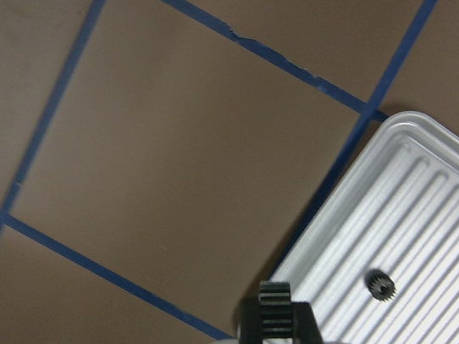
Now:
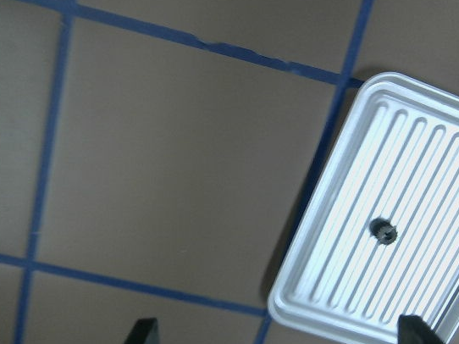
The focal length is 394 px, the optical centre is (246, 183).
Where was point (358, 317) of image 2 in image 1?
out of view
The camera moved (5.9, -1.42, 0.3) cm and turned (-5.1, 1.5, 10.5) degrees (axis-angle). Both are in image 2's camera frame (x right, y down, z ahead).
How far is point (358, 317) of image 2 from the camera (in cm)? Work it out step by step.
Same point in image 1: out of view, so can't triangulate
Estimated depth ≈ 40.2 cm
